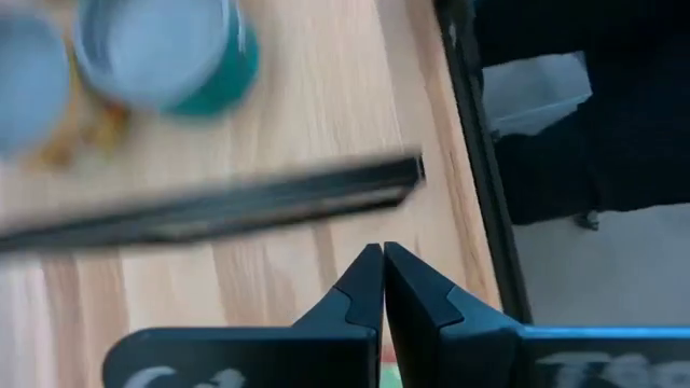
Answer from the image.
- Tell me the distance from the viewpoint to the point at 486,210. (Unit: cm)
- 29.7 centimeters
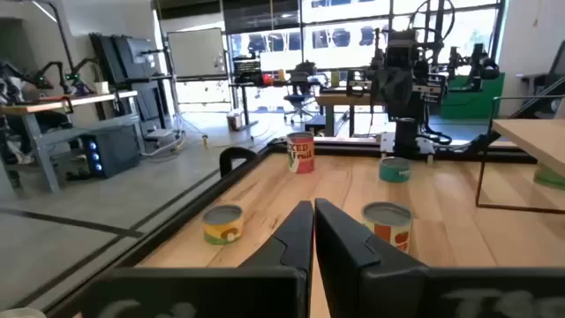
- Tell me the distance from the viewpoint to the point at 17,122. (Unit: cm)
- 279.5 centimeters
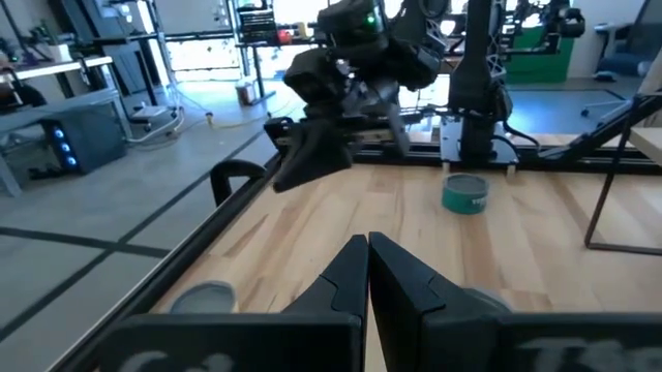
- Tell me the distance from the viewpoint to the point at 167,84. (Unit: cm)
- 430.5 centimeters
